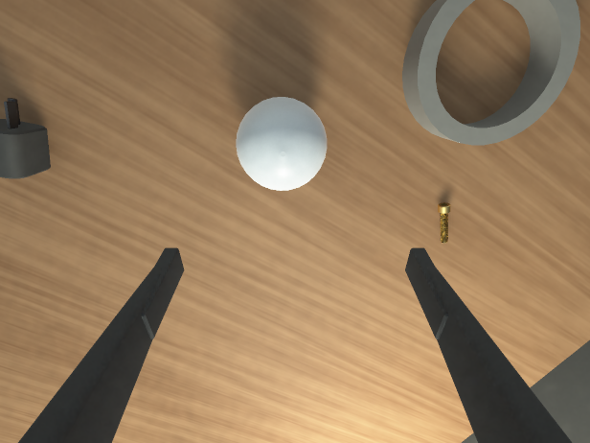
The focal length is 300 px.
### Quick sanity check: the plug at (14, 144) more than 12 cm out from the camera? (Y/N)
Y

### Quick sanity check: the ball at (281, 143) more than 9.3 cm out from the camera? (Y/N)
Y

### Quick sanity check: the bolt at (443, 212) more than 11 cm out from the camera? (Y/N)
Y

### Quick sanity check: pixel (327, 50) more than 30 cm out from the camera? (Y/N)
N

### Quick sanity check: pixel (179, 236) more than 20 cm out from the camera? (Y/N)
Y

